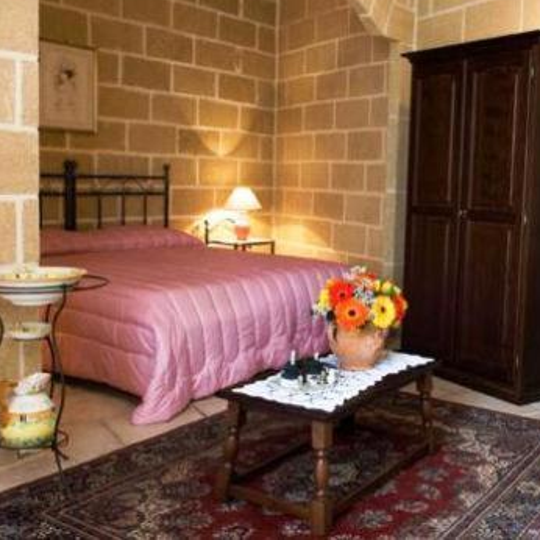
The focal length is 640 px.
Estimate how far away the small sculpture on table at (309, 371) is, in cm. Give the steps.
Edge pixels: (281, 368), (339, 374)
Real span ≈ 19.8 cm
Apparent span = √((339 - 281)² + (374 - 368)²) = 58 px
Distance from the camera = focal length · real span / apparent span = 640 · 19.8 / 58 = 218.5 cm
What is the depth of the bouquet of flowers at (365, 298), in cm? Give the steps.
Edge pixels: (313, 306), (407, 306)
Real span ≈ 34.1 cm
Apparent span = 407 - 313 = 94 px
Distance from the camera = focal length · real span / apparent span = 640 · 34.1 / 94 = 232.2 cm
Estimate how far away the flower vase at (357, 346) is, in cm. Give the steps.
Edge pixels: (328, 338), (388, 338)
Real span ≈ 21.5 cm
Apparent span = 388 - 328 = 60 px
Distance from the camera = focal length · real span / apparent span = 640 · 21.5 / 60 = 229.3 cm
